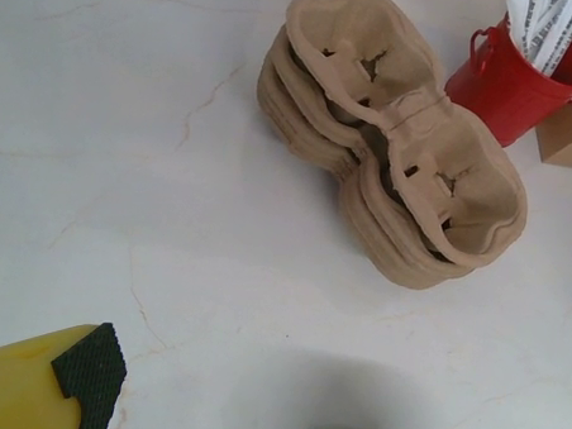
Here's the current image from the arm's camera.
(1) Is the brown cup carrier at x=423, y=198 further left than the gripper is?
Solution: No
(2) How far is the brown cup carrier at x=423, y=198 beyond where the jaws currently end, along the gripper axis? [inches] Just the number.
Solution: 7.9
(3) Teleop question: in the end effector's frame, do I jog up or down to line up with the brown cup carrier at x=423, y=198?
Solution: down
